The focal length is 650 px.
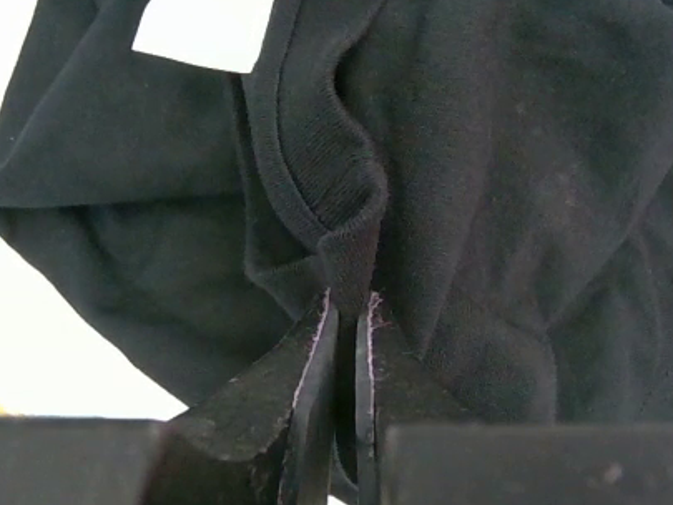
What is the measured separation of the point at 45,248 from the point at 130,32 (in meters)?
0.083

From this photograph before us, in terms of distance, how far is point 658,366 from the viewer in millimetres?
214

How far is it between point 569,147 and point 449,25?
4.8cm

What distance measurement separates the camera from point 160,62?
0.207m

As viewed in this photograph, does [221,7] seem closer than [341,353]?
No

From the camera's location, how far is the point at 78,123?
8.47 inches

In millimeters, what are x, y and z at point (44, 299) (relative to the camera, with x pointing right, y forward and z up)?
(-108, 248, -17)

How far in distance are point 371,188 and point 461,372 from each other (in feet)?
0.199

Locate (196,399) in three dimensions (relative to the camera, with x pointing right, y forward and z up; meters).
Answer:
(-0.048, 0.231, -0.051)

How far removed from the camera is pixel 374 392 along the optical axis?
0.088m

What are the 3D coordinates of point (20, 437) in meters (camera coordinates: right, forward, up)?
(-0.016, 0.035, -0.010)

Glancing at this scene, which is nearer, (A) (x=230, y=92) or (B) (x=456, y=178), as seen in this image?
(B) (x=456, y=178)

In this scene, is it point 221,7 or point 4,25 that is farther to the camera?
point 4,25

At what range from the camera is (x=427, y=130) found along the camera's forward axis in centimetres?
15.4

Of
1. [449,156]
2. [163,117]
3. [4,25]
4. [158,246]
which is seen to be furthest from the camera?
[4,25]

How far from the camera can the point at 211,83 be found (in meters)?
0.203

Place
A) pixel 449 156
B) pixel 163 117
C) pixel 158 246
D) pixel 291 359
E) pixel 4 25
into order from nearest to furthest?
pixel 291 359 < pixel 449 156 < pixel 163 117 < pixel 158 246 < pixel 4 25

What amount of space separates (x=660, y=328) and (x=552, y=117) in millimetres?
90

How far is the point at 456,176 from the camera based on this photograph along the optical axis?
0.154m

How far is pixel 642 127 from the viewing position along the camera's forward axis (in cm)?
16.8

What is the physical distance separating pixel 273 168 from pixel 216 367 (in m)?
0.097

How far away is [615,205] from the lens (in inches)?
7.12

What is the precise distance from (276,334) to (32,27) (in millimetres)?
146
